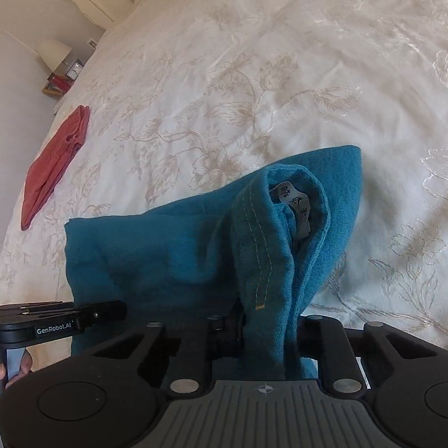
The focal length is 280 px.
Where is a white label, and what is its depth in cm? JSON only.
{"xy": [297, 205], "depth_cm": 13.2}
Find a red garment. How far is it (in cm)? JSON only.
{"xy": [52, 165], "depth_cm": 49.0}
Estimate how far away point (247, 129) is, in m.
0.260
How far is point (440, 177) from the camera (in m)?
0.160
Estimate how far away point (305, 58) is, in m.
0.259
